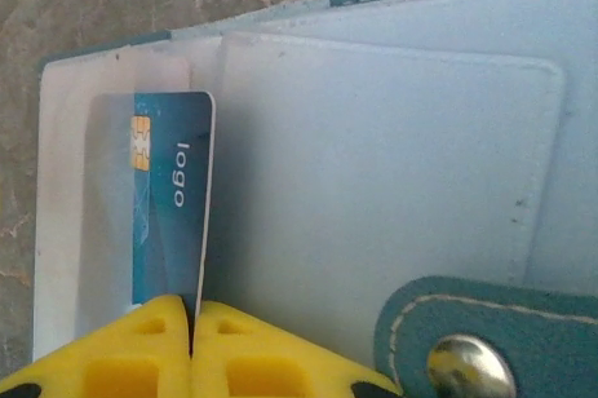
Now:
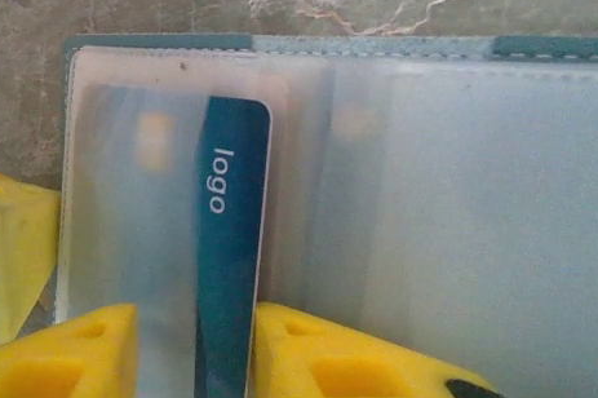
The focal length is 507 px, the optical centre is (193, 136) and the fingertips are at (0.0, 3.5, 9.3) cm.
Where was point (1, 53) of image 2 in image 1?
[13, 70]
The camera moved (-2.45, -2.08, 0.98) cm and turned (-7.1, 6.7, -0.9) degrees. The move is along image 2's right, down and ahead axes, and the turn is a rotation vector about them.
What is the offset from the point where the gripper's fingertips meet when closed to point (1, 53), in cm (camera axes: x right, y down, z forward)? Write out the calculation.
Same point in image 1: (13, 70)
Lens distortion: small
With the camera's turn undone = (13, 70) rotated by (7.1, -6.7, 0.9) degrees = (-61, -4)
Disparity in x = -61 - 1 = -62 px
Pixels from centre = -61 - 193 = -254 px
Depth = (focal length * move right - pixels from centre * move ahead) / disparity = (507 * (-2.45) - (-254) * 0.98) / (-62) = (-1242.15 - (-248.92)) / (-62) = -993.23 / (-62) = 16.0 cm
Right of the camera = (x - centre x) * depth / focal length = (1 - 193) * 16.0 / 507 = -6.1 cm
Down from the camera = (y - centre y) * depth / focal length = (53 - 136) * 16.0 / 507 = -2.6 cm
Offset = (right, down, depth) - fingertips = (-6.1, -2.6, 16.0) - (0.0, 3.5, 9.3) = (-6.1, -6.1, 6.7) cm
Between the fingers? no
